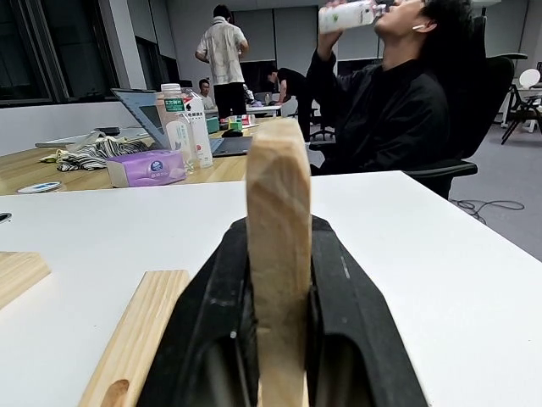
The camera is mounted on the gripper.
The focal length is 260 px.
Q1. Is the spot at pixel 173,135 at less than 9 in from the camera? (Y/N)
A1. N.

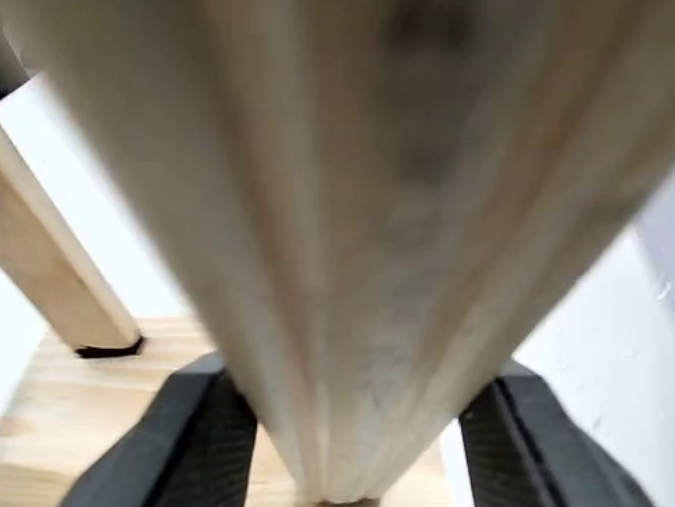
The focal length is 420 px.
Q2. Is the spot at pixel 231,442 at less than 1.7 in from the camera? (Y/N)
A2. N.

